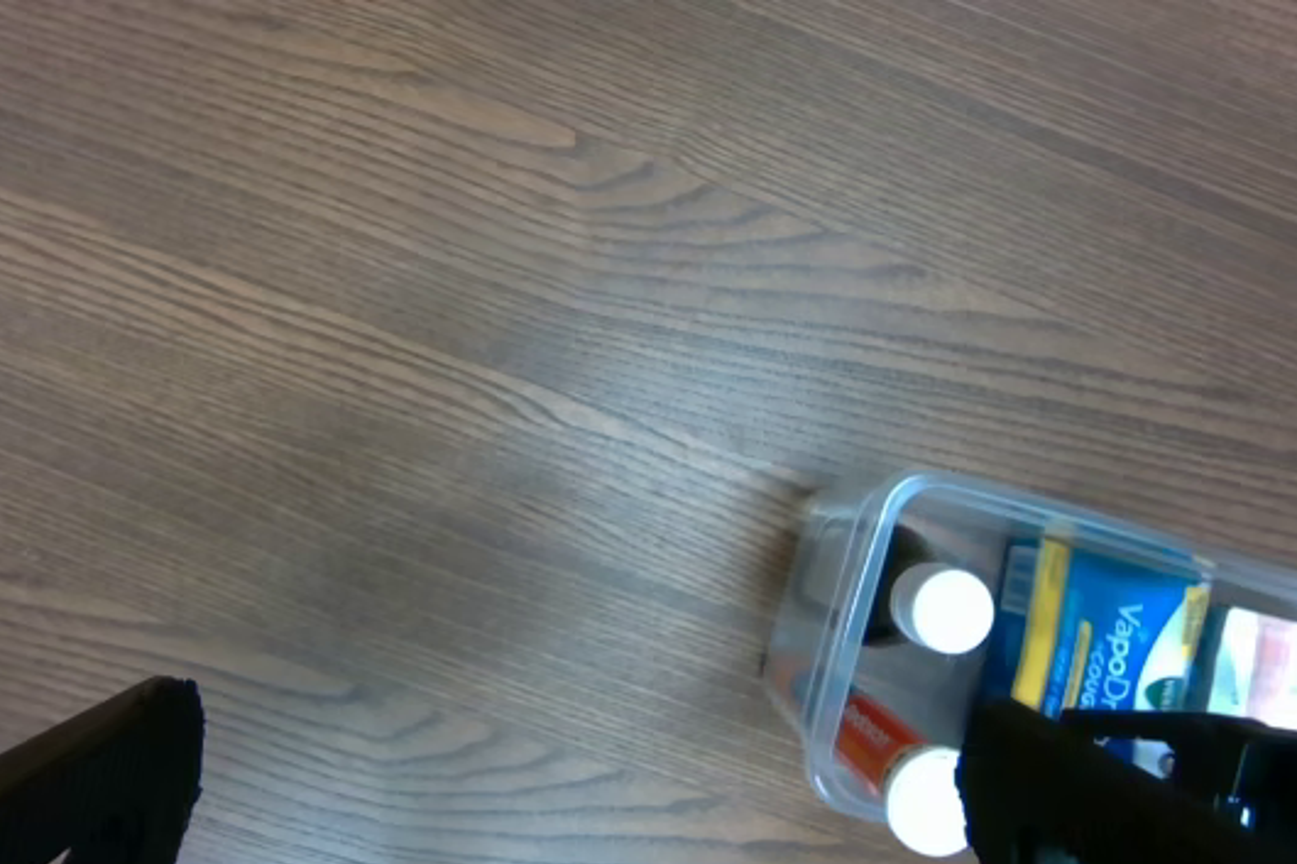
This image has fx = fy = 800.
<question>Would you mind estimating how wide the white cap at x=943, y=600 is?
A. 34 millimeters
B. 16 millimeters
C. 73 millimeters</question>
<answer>A</answer>
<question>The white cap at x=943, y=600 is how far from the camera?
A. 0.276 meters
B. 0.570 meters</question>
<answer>A</answer>
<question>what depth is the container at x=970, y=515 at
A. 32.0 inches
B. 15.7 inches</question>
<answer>B</answer>
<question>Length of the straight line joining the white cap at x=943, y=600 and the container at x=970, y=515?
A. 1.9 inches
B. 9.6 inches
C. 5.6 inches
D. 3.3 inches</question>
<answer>C</answer>
